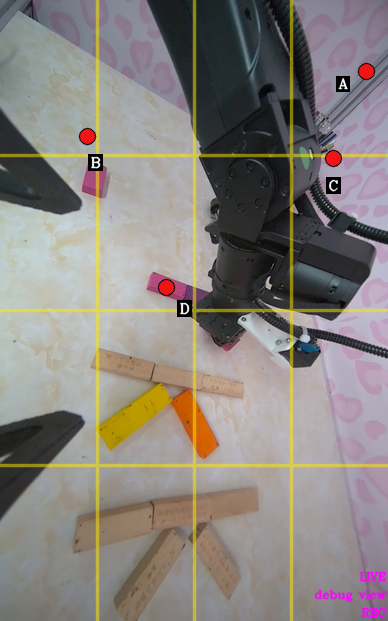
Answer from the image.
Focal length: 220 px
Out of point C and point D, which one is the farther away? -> Point C.
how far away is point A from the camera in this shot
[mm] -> About 559 mm.
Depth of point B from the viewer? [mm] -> About 412 mm.
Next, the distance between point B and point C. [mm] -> About 624 mm.
